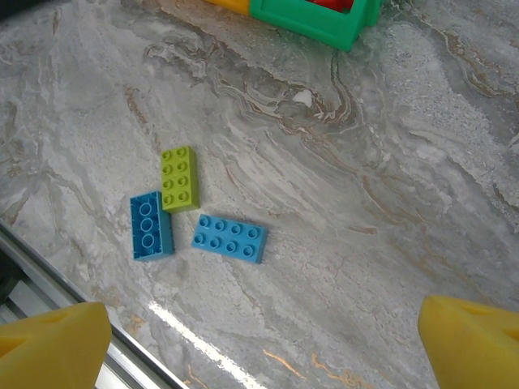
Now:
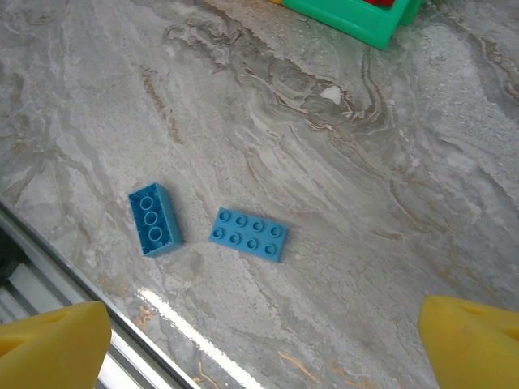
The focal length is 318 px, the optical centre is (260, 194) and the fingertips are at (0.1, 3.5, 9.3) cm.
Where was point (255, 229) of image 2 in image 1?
[234, 233]
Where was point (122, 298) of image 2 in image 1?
[115, 308]
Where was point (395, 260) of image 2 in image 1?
[371, 254]
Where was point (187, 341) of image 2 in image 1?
[177, 345]
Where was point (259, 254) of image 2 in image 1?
[239, 256]
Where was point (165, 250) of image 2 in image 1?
[153, 258]
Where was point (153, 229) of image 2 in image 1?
[146, 236]
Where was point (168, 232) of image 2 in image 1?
[159, 239]
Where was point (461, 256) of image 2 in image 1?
[435, 245]
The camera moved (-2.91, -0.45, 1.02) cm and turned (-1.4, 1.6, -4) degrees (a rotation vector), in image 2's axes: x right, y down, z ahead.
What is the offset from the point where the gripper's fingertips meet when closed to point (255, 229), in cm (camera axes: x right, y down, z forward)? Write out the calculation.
In image 1: (234, 233)
Lens distortion: small
Corrected for the turn = (234, 233) rotated by (1.4, -1.6, 4) degrees = (223, 223)
Parallax in x = 223 - 255 = -32 px
Pixels from centre = 223 - 260 = -37 px
Depth = (focal length × move right - pixels from centre × move ahead) / parallax = (318 × (-2.91) - (-37) × 1.02) / (-32) = (-925.38 - (-37.74)) / (-32) = -887.64 / (-32) = 27.7 cm
Right of the camera = (x - centre x) × depth / focal length = (255 - 260) × 27.7 / 318 = -0.4 cm
Down from the camera = (y - centre y) × depth / focal length = (229 - 194) × 27.7 / 318 = 3.0 cm
Offset = (right, down, depth) - fingertips = (-0.4, 3.0, 27.7) - (0.1, 3.5, 9.3) = (-0.5, -0.5, 18.4) cm
Between the fingers? no
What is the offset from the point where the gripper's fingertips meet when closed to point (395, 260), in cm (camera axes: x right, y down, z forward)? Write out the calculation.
In image 1: (371, 254)
Lens distortion: small
Corrected for the turn = (371, 254) rotated by (1.4, -1.6, 4) degrees = (357, 253)
Parallax in x = 357 - 395 = -38 px
Pixels from centre = 357 - 260 = 97 px
Depth = (focal length × move right - pixels from centre × move ahead) / parallax = (318 × (-2.91) - 97 × 1.02) / (-38) = (-925.38 - 98.94) / (-38) = -1024.32 / (-38) = 27.0 cm
Right of the camera = (x - centre x) × depth / focal length = (395 - 260) × 27.0 / 318 = 11.5 cm
Down from the camera = (y - centre y) × depth / focal length = (260 - 194) × 27.0 / 318 = 5.6 cm
Offset = (right, down, depth) - fingertips = (11.5, 5.6, 27.0) - (0.1, 3.5, 9.3) = (11.4, 2.1, 17.7) cm
Between the fingers? no
